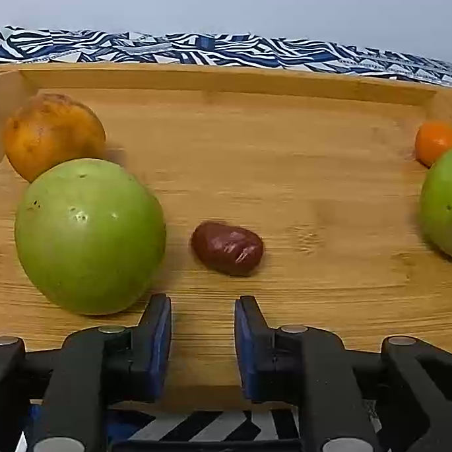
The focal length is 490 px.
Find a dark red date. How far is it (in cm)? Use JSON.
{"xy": [232, 250], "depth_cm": 20.3}
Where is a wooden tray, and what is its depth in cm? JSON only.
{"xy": [309, 161], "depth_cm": 29.1}
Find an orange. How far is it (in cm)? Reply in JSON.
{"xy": [437, 136], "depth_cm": 28.4}
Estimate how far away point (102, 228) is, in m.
0.17
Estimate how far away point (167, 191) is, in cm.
25.8
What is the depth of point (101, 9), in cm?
57.2
